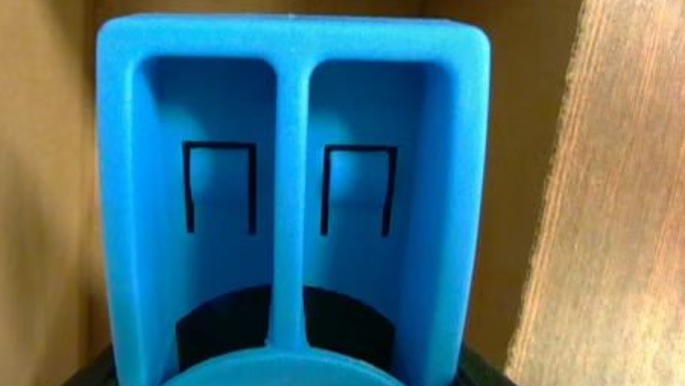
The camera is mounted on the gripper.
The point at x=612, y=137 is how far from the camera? The camera is 24.8 cm from the point at x=612, y=137.
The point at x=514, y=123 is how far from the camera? The camera is 14.2 cm from the point at x=514, y=123.
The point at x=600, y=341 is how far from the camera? The camera is 27.8 cm from the point at x=600, y=341.
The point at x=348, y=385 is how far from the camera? The camera is 7.2 cm from the point at x=348, y=385.
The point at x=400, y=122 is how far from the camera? The camera is 7.4 cm from the point at x=400, y=122.
